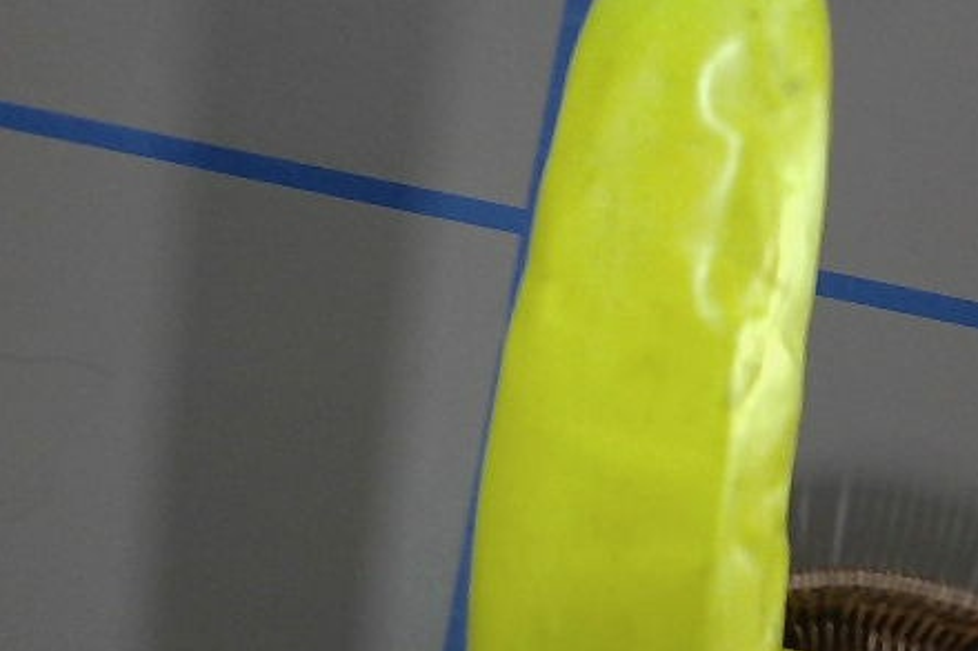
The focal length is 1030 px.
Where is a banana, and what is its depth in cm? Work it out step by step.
Pixel: (632, 505)
Edge pixels: (511, 322), (803, 351)
Span in pixels = √((803 - 511)² + (351 - 322)²) = 293 px
True span ≈ 3.8 cm
Distance from the camera = focal length × true span / span in pixels = 1030 × 3.8 / 293 = 13.4 cm
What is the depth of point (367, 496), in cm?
41.2
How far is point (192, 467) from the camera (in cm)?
41.3
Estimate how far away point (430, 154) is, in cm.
39.8
